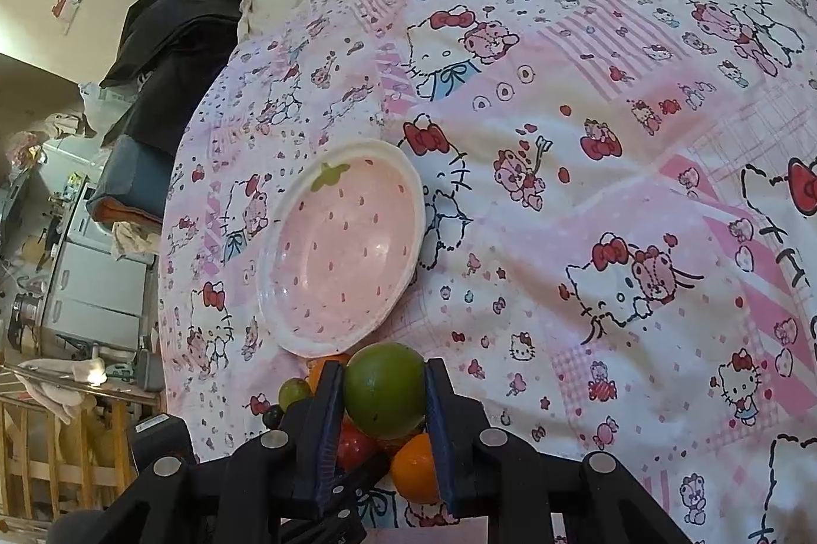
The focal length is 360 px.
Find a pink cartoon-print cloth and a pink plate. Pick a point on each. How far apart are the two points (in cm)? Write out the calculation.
Pink cartoon-print cloth: pixel (622, 90), depth: about 17.4 cm
Pink plate: pixel (341, 249), depth: about 33.4 cm
Gap in the image plane: about 21.6 cm
Depth gap = 33.4 - 17.4 = 16.0 cm
Straight-line distance = sqrt(gap in the image plane^2 + depth gap^2) = sqrt(21.6^2 + 16.0^2) = 26.9 cm
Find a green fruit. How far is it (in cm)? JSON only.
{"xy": [384, 385], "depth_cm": 10.9}
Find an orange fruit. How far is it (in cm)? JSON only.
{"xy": [413, 464], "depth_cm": 18.5}
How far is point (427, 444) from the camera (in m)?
0.19
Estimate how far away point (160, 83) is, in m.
0.71
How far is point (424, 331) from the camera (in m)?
0.25
